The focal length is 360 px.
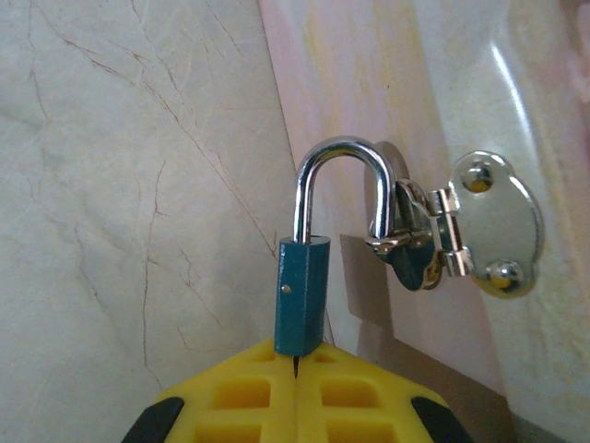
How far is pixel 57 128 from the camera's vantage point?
0.338 ft

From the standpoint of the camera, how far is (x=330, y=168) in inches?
4.18

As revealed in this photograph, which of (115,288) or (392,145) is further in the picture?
(115,288)

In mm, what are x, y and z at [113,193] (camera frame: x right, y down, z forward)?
(-52, -9, 107)

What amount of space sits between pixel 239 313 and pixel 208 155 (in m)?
0.052

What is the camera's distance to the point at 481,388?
0.068 metres

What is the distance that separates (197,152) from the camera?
4.61 inches

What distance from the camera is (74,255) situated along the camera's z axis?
0.101 m

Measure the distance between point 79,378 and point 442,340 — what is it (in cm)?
9.5

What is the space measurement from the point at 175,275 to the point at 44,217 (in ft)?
0.128

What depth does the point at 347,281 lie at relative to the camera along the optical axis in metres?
0.110

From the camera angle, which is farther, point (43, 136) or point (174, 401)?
point (43, 136)

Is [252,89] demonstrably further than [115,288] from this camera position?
Yes

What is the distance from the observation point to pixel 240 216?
0.393 feet

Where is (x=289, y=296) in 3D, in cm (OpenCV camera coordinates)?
(0.0, 1.6, 7.8)

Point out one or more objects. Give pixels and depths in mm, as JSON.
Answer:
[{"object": "hasp", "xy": [415, 247], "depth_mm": 71}, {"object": "padlock", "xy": [302, 293], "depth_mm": 77}]

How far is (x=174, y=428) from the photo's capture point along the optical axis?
57 mm

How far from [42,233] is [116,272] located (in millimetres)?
22
